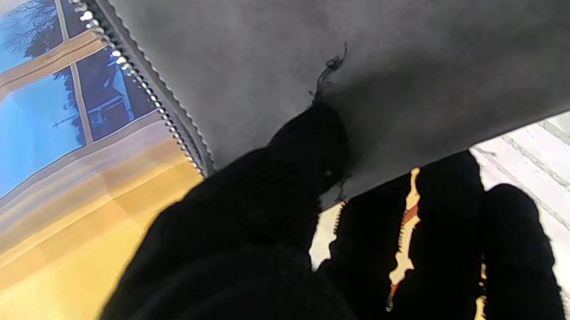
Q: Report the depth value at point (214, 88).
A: 5.5 inches.
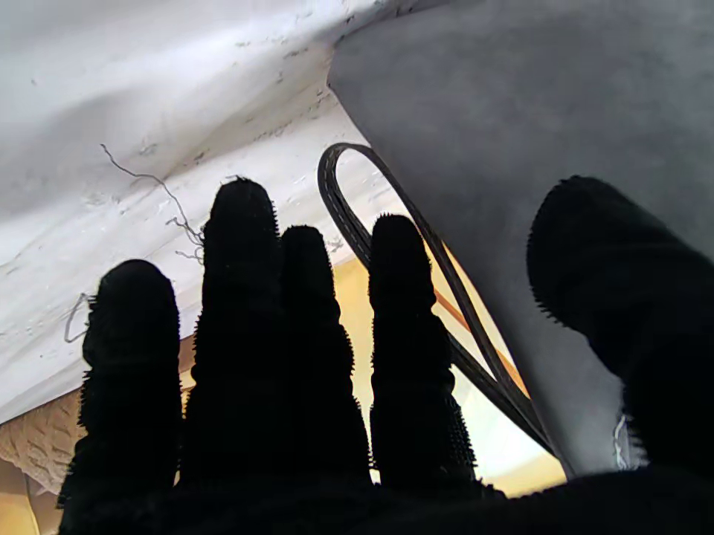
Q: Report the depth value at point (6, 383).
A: 12.2 inches.
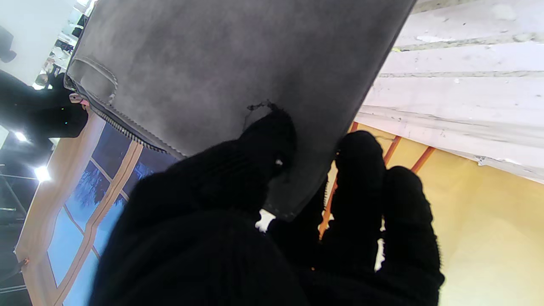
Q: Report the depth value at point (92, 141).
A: 39.4 inches.
